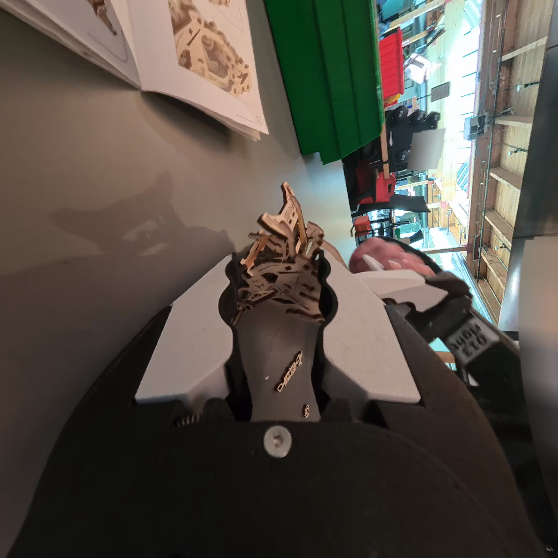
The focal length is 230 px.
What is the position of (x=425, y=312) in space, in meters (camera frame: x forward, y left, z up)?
(0.217, -0.135, -0.031)

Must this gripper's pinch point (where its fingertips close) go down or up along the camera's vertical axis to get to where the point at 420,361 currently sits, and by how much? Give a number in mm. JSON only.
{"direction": "down", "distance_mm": 40}

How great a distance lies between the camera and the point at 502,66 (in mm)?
4968

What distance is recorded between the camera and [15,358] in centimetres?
7.4

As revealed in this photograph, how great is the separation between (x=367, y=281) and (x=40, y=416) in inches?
6.72

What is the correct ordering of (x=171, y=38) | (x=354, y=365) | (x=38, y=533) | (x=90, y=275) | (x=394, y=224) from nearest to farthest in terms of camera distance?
(x=38, y=533) → (x=354, y=365) → (x=90, y=275) → (x=171, y=38) → (x=394, y=224)

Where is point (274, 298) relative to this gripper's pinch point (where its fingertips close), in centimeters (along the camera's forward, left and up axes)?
(0.6, 0.3, -2.8)

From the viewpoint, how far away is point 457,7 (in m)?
4.906

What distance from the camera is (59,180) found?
87mm

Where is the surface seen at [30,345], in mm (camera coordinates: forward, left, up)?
(78, 82, -22)

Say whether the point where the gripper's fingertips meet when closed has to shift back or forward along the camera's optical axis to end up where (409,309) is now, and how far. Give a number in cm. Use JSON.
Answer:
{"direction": "forward", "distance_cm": 7.3}

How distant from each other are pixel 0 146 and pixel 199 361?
0.307ft

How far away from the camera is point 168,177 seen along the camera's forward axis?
0.427 ft

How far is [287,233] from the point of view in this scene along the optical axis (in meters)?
0.130

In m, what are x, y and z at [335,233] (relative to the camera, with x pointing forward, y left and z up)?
(0.464, -0.112, 0.090)

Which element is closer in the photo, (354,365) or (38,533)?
(38,533)

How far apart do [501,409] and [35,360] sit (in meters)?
0.288

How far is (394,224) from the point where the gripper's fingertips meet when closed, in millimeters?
4788

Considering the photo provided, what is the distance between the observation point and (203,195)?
0.153 metres

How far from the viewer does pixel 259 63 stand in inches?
9.18

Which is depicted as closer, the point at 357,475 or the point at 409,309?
the point at 357,475

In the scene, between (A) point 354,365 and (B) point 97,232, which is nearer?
(A) point 354,365

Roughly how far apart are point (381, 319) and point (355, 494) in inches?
2.15

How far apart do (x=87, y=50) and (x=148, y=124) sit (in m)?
0.031

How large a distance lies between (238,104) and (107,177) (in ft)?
0.345

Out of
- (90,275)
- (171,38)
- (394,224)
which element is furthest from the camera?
(394,224)

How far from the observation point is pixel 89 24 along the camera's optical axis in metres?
0.094
